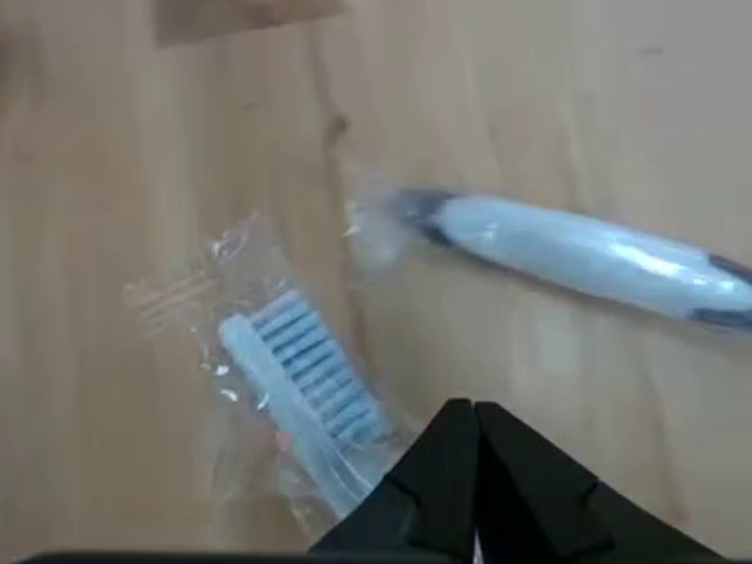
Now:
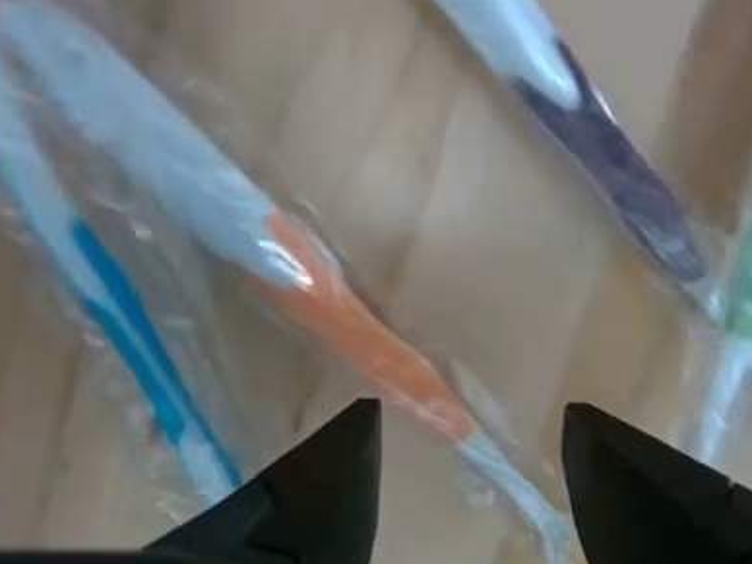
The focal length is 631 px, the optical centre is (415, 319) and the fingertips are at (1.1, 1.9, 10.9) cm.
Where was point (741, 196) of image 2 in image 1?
out of view
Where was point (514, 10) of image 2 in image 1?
[659, 262]
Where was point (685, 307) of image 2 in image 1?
out of view
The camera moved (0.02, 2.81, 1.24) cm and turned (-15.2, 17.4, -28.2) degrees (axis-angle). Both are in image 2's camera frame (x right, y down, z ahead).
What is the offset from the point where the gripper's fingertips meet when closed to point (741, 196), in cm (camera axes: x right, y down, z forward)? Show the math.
Match in image 1: out of view, so can't triangulate
Depth by eye: about 13.6 cm
Right of the camera = (x - centre x) * depth / focal length = (741 - 415) * 13.6 / 631 = 7.0 cm
Down from the camera = (y - centre y) * depth / focal length = (196 - 319) * 13.6 / 631 = -2.7 cm
From the fingertips = (right, down, depth) - fingertips = (7.0, -2.7, 13.6) - (1.1, 1.9, 10.9) = (5.9, -4.6, 2.7) cm
Would closing now pinch that exact spot? no
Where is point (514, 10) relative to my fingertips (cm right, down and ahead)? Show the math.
Match in image 1: (659, 262)
Lens distortion: small
Without the rotation = (659, 262) rotated by (15.2, -17.4, 28.2) degrees = (505, 177)
Shift in y = 177 - 10 = 167 px
Pixels from centre = 177 - 319 = -142 px
Depth = (focal length * move down - pixels from centre * move ahead) / shift = (631 * 2.81 - (-142) * 1.24) / 167 = (1773.11 - (-176.08)) / 167 = 1949.19 / 167 = 11.7 cm
Right of the camera = (x - centre x) * depth / focal length = (514 - 415) * 11.7 / 631 = 1.8 cm
Down from the camera = (y - centre y) * depth / focal length = (10 - 319) * 11.7 / 631 = -5.7 cm
From the fingertips = (right, down, depth) - fingertips = (1.8, -5.7, 11.7) - (1.1, 1.9, 10.9) = (0.7, -7.6, 0.8) cm
Would closing now pinch that exact spot? no
